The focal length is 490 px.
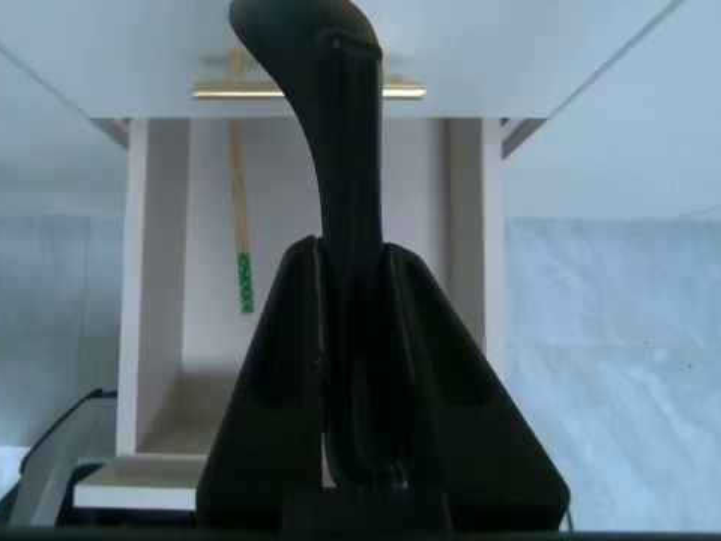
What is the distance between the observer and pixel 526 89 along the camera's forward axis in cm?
36.8

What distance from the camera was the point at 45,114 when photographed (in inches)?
14.28

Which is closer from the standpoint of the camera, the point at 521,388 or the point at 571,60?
the point at 571,60

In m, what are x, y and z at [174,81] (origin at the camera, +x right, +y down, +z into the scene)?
(-0.125, -0.127, 0.320)

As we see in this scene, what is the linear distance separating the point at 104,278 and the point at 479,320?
2.503ft

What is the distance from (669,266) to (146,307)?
3.082 ft

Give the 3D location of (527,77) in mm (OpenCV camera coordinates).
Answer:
(115, -133, 349)

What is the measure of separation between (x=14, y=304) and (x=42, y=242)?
0.438 feet

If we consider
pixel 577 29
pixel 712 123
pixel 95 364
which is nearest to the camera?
pixel 577 29

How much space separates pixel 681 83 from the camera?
0.377m

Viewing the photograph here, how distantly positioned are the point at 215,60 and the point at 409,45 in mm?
118

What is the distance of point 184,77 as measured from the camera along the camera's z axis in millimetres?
314

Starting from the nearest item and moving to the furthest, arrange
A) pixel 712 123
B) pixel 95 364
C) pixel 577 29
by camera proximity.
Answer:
pixel 577 29 < pixel 712 123 < pixel 95 364

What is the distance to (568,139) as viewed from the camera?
48.5cm

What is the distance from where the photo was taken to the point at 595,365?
3.154 ft

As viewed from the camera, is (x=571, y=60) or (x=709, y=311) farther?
(x=709, y=311)

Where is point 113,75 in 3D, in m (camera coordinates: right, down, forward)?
(-0.160, -0.126, 0.304)

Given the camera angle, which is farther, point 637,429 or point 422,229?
point 637,429

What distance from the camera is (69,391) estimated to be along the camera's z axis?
90.7 cm

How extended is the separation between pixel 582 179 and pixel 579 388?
0.490 meters

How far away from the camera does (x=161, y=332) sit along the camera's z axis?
1.630ft

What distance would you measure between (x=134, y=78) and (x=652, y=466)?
1.068 meters

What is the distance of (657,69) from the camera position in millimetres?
351
